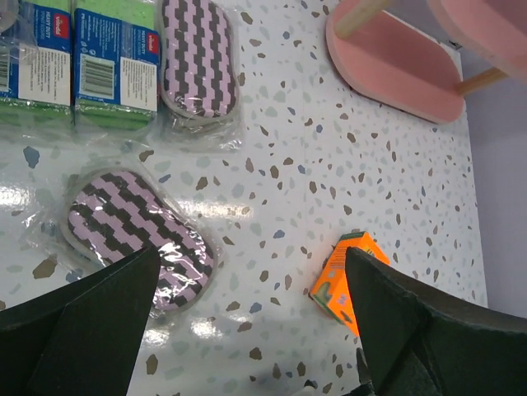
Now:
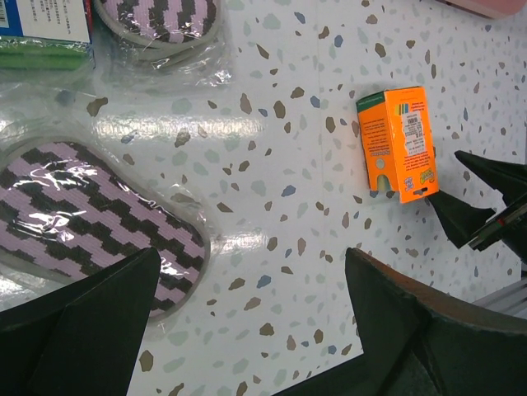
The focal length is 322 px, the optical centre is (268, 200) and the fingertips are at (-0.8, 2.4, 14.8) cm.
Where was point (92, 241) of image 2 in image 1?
[136, 240]
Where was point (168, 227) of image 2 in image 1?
[189, 239]
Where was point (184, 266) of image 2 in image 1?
[198, 270]
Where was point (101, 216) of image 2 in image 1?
[145, 224]
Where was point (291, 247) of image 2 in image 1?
[279, 282]
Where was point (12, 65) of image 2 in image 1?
[103, 124]
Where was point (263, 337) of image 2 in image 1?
[252, 361]
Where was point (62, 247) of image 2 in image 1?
[116, 242]
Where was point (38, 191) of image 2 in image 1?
[107, 200]
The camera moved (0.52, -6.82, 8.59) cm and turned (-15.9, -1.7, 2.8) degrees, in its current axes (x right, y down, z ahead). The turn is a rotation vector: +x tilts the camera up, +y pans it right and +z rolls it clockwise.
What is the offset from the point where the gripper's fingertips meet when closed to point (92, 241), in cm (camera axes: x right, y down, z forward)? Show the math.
Same point in image 1: (136, 240)
Lens distortion: small
Corrected for the turn = (136, 240) rotated by (15.9, 1.7, -2.8) degrees = (147, 156)
Shift in y = 156 - 241 = -85 px
Pixels from centre = 156 - 200 = -44 px
Depth = (focal length * move down - pixels from centre * move ahead) / shift = (322 * (-6.82) - (-44) * 8.59) / (-85) = (-2196.04 - (-377.96)) / (-85) = -1818.08 / (-85) = 21.4 cm
Right of the camera ~ -11.9 cm
Down from the camera ~ 2.7 cm
Offset = (right, down, depth) - fingertips = (-11.9, 2.7, 21.4) - (-0.8, 2.4, 14.8) = (-11.1, 0.3, 6.6) cm
Would closing now pinch that exact spot? no
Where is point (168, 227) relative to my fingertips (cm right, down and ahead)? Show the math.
Same point in image 1: (189, 239)
Lens distortion: small
Corrected for the turn = (189, 239) rotated by (15.9, 1.7, -2.8) degrees = (199, 153)
Shift in y = 153 - 227 = -74 px
Pixels from centre = 153 - 200 = -47 px
Depth = (focal length * move down - pixels from centre * move ahead) / shift = (322 * (-6.82) - (-47) * 8.59) / (-74) = (-2196.04 - (-403.73)) / (-74) = -1792.31 / (-74) = 24.2 cm
Right of the camera = (x - centre x) * depth / focal length = (168 - 268) * 24.2 / 322 = -7.5 cm
Down from the camera = (y - centre y) * depth / focal length = (227 - 200) * 24.2 / 322 = 2.0 cm
Offset = (right, down, depth) - fingertips = (-7.5, 2.0, 24.2) - (-0.8, 2.4, 14.8) = (-6.7, -0.4, 9.4) cm
Would closing now pinch that exact spot? no
